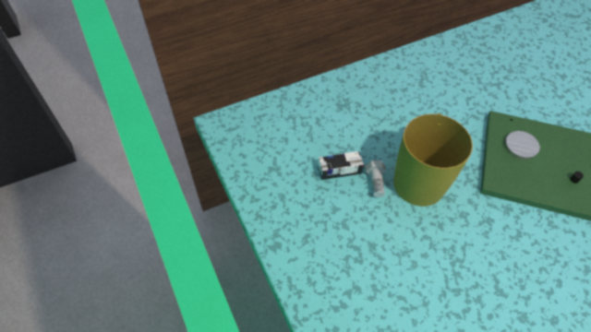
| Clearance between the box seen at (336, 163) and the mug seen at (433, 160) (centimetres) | 4.4 |
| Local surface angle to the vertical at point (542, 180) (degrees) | 90 |
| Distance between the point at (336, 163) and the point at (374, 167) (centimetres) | 5.4 |
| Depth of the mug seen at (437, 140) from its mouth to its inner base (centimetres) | 9.9 |
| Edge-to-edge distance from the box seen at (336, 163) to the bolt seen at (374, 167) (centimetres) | 0.4 |
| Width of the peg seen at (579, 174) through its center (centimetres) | 1.3 |
